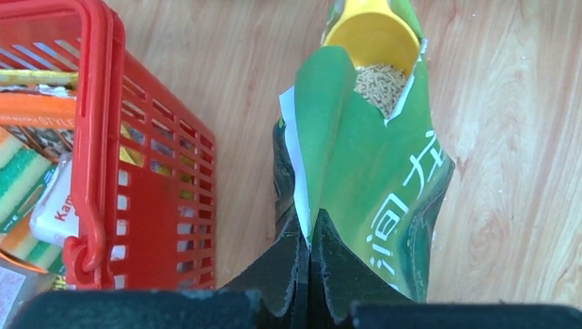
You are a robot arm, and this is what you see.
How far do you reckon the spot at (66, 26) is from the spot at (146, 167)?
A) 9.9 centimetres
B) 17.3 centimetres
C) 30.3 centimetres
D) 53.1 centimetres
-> A
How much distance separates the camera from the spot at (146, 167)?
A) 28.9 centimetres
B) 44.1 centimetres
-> A
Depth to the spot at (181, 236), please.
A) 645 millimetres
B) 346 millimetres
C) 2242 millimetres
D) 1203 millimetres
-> B
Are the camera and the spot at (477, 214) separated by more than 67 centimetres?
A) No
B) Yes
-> A
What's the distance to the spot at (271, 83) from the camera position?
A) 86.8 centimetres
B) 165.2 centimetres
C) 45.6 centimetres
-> C
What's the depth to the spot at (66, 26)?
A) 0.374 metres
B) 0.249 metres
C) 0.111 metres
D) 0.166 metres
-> B
